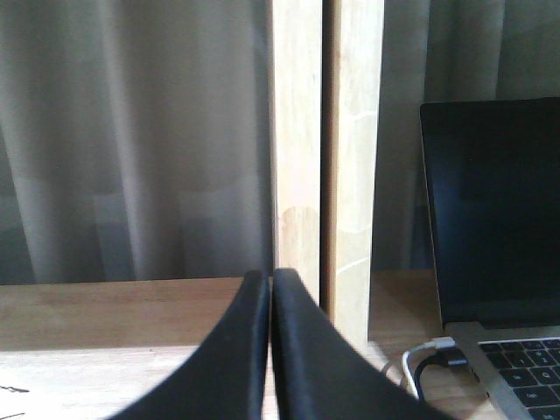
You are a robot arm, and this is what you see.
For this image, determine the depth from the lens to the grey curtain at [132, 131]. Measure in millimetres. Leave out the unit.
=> 536
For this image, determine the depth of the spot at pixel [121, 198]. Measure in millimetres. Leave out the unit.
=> 561
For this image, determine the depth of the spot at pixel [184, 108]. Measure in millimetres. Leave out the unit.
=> 537
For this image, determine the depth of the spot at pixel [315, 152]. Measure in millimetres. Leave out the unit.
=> 222
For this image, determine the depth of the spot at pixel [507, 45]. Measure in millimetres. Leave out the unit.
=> 525
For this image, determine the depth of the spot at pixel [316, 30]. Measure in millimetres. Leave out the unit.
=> 208
